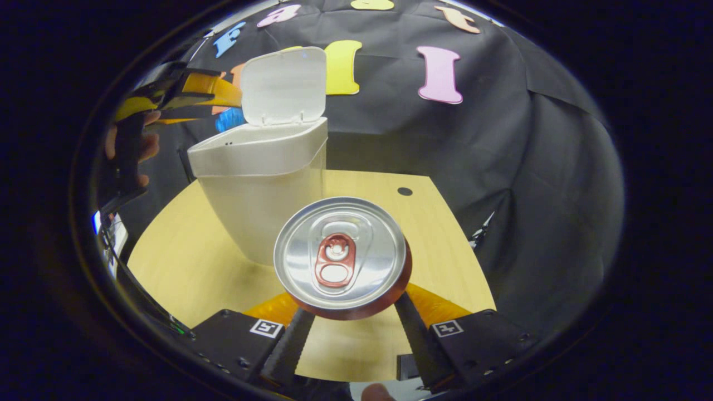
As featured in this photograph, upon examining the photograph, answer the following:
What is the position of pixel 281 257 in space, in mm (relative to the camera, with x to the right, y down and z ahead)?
(-43, 32, 90)

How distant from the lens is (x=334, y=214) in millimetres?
103

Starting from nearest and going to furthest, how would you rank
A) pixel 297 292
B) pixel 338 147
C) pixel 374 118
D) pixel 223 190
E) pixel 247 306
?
pixel 297 292, pixel 223 190, pixel 247 306, pixel 374 118, pixel 338 147

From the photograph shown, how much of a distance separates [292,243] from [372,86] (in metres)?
0.640

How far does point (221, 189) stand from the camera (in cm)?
20.1

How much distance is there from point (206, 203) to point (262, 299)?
1.650ft

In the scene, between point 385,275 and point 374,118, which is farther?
point 374,118

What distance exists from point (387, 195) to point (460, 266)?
350 millimetres

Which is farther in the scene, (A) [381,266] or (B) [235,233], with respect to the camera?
(B) [235,233]

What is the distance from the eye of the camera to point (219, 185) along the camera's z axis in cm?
19.7

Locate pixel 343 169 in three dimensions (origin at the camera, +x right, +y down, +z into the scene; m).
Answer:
(-0.055, -0.180, 0.722)

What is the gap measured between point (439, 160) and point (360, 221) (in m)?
0.673

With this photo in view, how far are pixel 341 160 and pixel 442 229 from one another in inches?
18.69

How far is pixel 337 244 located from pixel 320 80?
33.4cm

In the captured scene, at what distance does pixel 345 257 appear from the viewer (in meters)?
0.088

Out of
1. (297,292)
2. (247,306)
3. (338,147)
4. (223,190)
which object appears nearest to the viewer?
(297,292)

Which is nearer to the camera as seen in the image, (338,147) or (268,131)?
(268,131)

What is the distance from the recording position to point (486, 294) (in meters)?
0.272

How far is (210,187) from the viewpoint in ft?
0.652

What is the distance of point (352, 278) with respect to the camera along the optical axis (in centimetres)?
8.1

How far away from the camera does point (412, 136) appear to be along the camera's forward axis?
0.591 metres

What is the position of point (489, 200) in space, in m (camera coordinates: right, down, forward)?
(0.604, -0.036, 0.646)

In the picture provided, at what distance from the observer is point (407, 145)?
0.620 meters
